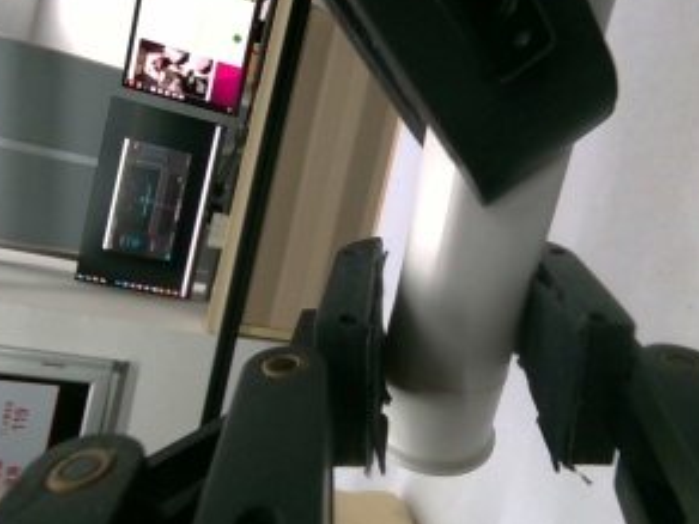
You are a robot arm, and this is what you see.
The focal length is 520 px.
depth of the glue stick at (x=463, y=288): 0.08 metres
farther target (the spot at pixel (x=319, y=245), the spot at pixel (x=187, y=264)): the spot at pixel (x=187, y=264)
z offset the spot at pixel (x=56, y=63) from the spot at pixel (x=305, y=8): 0.69 metres
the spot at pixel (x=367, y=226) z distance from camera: 1.53 metres
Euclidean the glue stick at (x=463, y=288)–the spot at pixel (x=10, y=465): 1.62 metres
